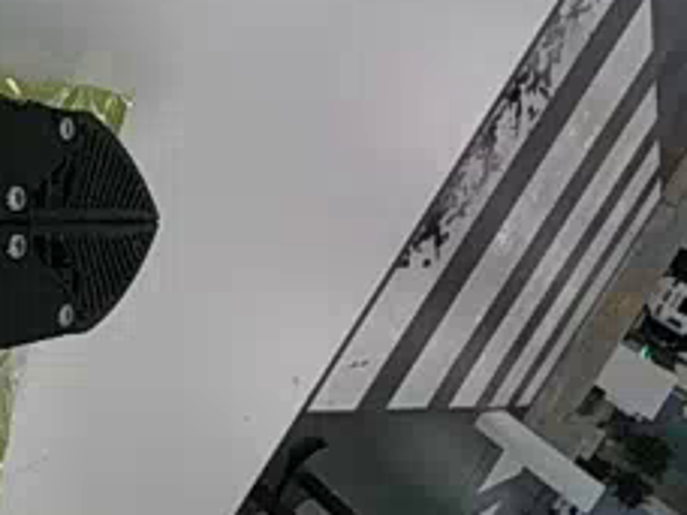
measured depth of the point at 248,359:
0.4 m
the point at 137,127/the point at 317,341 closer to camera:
the point at 137,127
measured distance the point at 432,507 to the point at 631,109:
3.2 m
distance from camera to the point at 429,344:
3.0 m
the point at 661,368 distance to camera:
8.1 m
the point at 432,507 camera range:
5.1 m
